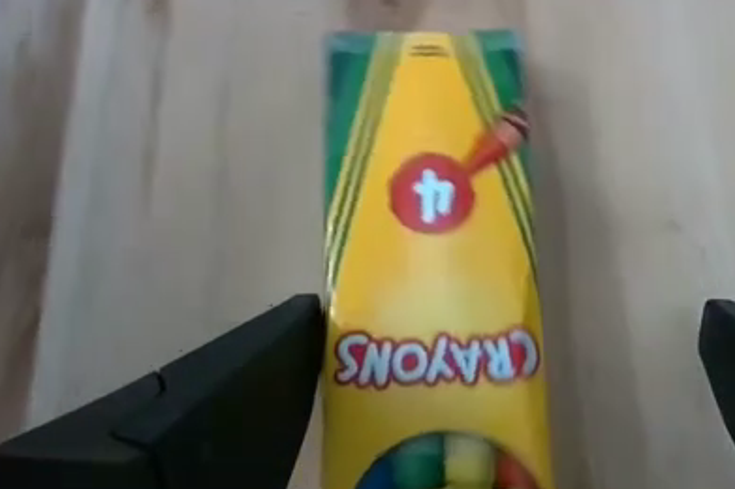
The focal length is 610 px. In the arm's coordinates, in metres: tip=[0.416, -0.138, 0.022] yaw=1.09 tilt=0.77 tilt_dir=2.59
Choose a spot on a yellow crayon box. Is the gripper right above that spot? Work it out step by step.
Yellow crayon box: pixel (437, 262)
Spot straight below the gripper: (513, 334)
Error right in the image ≈ -0.014 m
Error up in the image ≈ 0.009 m
Image right, in the arm's axes = (cos(yaw), sin(yaw)) = (cos(1.09), sin(1.09)) = (0.462, 0.887)
Image up, in the arm's axes = (-sin(yaw), cos(yaw)) = (-0.887, 0.462)
Move = error right · image right + error up · image up = -0.014 · (0.462, 0.887) + 0.009 · (-0.887, 0.462) = (-0.014, -0.008) m
Goal = tip + move = (0.416, -0.138) + (-0.014, -0.008) = (0.402, -0.146) m
Distance to move = √((-0.014)² + (-0.008)²) = 0.016 m
Lined up (within 0.02 m)? 0.016 < 0.02, so yes
